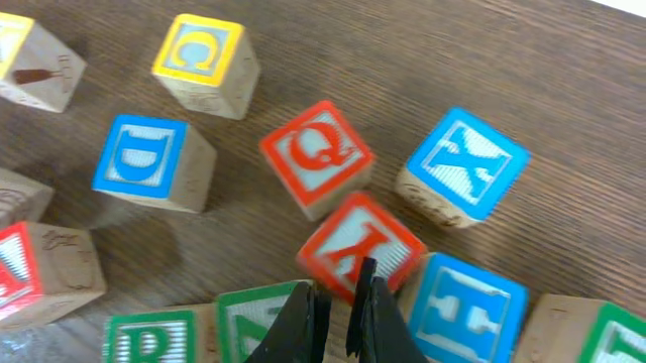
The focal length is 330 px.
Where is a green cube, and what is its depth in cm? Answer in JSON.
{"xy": [253, 323], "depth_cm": 10.1}
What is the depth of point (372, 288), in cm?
8.2
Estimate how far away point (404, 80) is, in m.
0.15
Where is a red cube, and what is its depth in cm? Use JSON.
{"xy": [358, 242], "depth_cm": 10.5}
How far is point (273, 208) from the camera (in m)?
0.14
